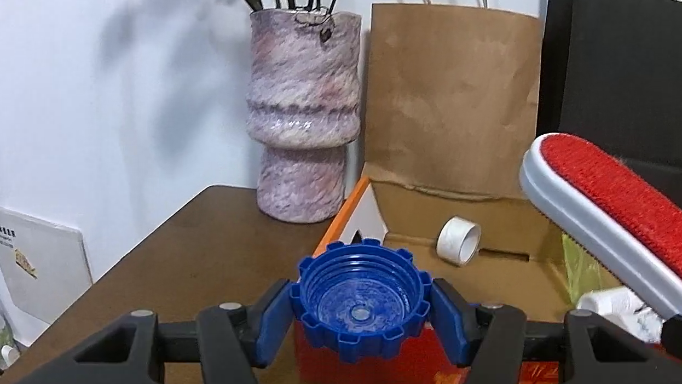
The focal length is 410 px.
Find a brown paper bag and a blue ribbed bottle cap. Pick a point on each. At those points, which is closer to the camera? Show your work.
Brown paper bag: pixel (451, 107), depth ≈ 45.2 cm
Blue ribbed bottle cap: pixel (357, 297), depth ≈ 15.0 cm
Comparison: 15.0 < 45.2
Closer to the camera: blue ribbed bottle cap
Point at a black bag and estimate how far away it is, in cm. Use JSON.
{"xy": [637, 68], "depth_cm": 36.8}
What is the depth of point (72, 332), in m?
0.25
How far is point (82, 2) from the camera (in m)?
0.53
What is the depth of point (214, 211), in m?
0.49
